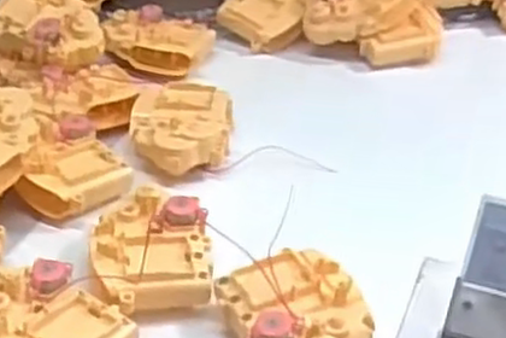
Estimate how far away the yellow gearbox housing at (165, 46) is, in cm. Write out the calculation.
Endpoints: (103, 20), (204, 60)
Real span ≈ 9.7 cm
Span in pixels = √((204 − 103)² + (60 − 20)²) = 109 px
Focal length ≈ 840 px
Depth = focal length × real span / span in pixels = 840 × 9.7 / 109 = 74.8 cm
